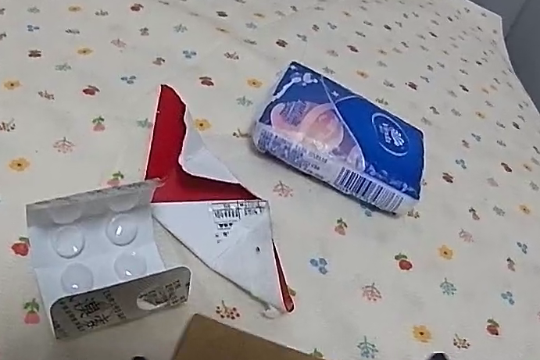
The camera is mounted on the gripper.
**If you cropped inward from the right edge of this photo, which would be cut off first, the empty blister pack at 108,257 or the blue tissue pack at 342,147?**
The blue tissue pack.

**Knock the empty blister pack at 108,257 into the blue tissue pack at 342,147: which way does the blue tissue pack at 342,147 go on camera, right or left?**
Right.

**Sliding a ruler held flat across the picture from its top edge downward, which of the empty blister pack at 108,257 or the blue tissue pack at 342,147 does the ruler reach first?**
The blue tissue pack.

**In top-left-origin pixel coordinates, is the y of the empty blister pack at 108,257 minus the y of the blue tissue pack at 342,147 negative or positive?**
Positive.

